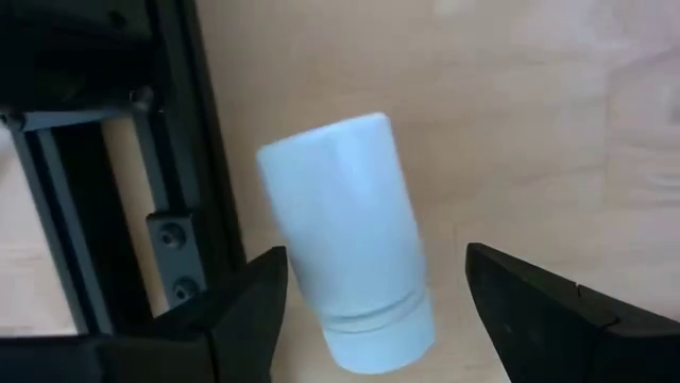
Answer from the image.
Is the surface at x=182, y=331 or is the surface at x=373, y=307 the farther one from the camera?
(A) the surface at x=182, y=331
(B) the surface at x=373, y=307
Answer: B
What is the depth value of the surface at x=291, y=34?
(A) 11.3 centimetres
(B) 8.0 centimetres
(C) 16.1 centimetres
Answer: A
Which is the closer of the two, the surface at x=231, y=79 or the surface at x=29, y=23?
(A) the surface at x=231, y=79
(B) the surface at x=29, y=23
Answer: B
I want to know how far the surface at x=29, y=23 is from the surface at x=182, y=331.
(A) 4.3 centimetres
(B) 2.8 centimetres
(C) 6.6 centimetres
(D) 1.8 centimetres
Answer: C
